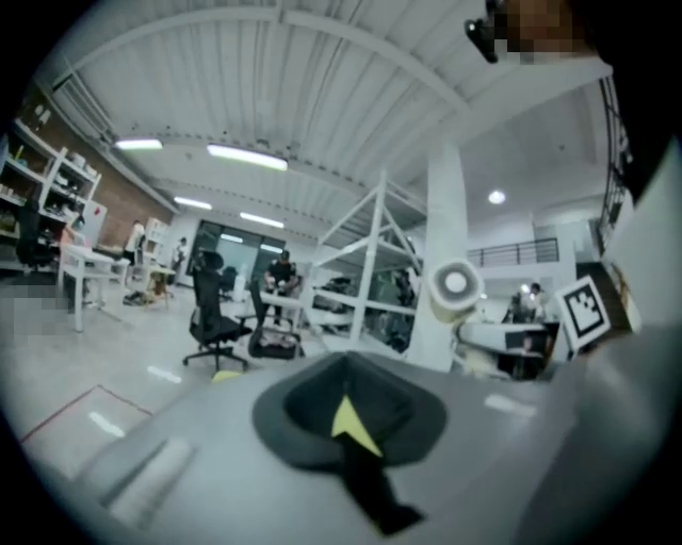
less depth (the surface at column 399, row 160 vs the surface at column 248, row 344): the surface at column 248, row 344
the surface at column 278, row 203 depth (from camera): 12 ft
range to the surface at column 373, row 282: 4 ft
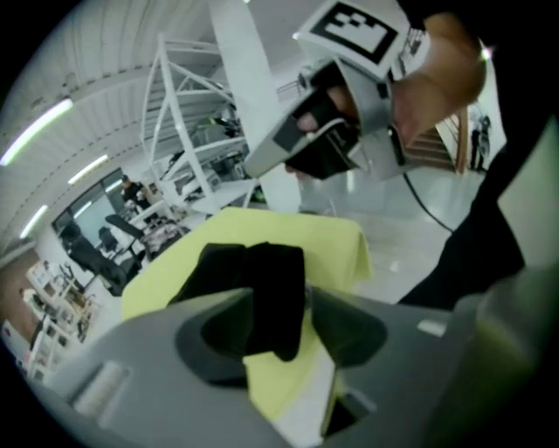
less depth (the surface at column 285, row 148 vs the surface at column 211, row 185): the surface at column 285, row 148
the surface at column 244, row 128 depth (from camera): 3 ft
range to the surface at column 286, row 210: 4 ft
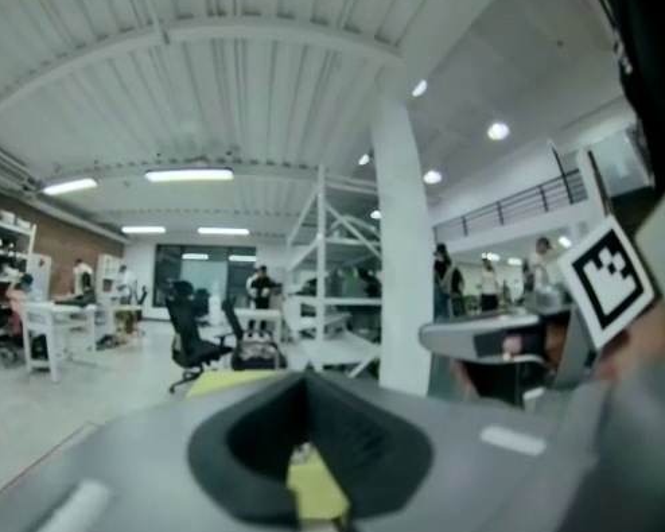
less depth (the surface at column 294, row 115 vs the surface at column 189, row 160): the surface at column 294, row 115
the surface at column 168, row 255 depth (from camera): 14 ft
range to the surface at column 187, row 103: 5 ft
